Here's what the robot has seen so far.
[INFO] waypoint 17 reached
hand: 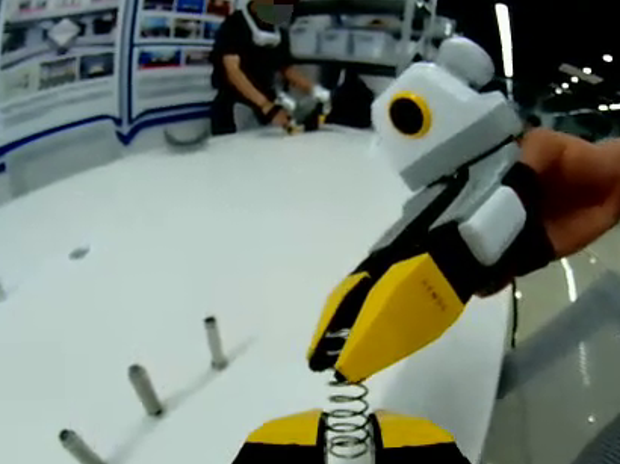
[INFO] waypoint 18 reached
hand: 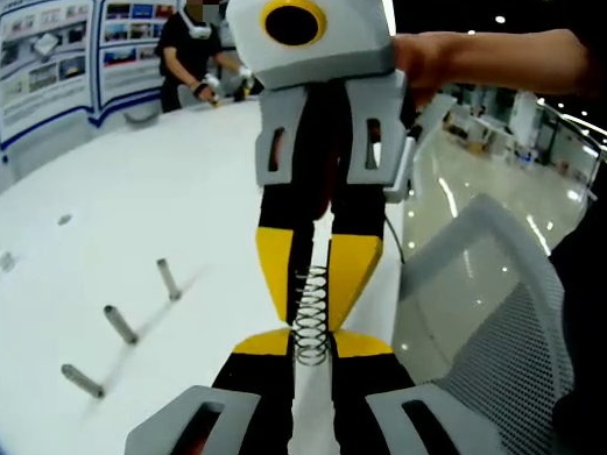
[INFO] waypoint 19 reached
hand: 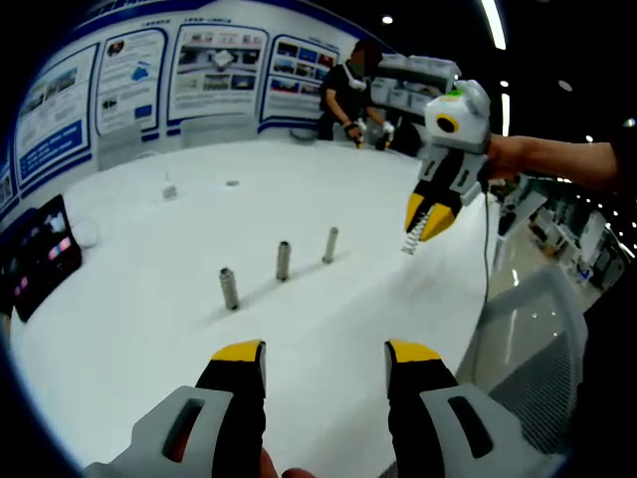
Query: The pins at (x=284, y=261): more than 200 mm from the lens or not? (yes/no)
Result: yes
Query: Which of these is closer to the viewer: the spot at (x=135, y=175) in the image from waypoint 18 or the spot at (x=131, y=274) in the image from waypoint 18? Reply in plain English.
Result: The spot at (x=131, y=274) in the image from waypoint 18, it seems.
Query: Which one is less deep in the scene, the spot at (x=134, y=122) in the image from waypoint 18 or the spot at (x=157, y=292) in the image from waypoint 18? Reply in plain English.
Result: That would be the spot at (x=157, y=292) in the image from waypoint 18.
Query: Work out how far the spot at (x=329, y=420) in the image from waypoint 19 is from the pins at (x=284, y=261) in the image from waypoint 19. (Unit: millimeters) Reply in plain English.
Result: About 185 mm.
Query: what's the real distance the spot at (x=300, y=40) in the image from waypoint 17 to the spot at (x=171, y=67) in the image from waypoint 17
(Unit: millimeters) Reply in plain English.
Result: About 1150 mm.
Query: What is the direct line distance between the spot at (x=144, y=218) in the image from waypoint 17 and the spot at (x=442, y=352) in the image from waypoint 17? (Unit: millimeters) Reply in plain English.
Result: It comes to 546 mm.
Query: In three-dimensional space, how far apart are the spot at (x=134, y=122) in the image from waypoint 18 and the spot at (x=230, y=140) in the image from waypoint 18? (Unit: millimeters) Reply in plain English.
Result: ~503 mm
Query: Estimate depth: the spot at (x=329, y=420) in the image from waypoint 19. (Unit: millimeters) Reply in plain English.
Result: Estimated at 141 mm.
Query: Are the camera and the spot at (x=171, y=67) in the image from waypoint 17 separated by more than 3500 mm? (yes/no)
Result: no
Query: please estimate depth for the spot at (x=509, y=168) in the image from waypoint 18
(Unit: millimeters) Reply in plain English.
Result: Its depth is about 3634 mm.
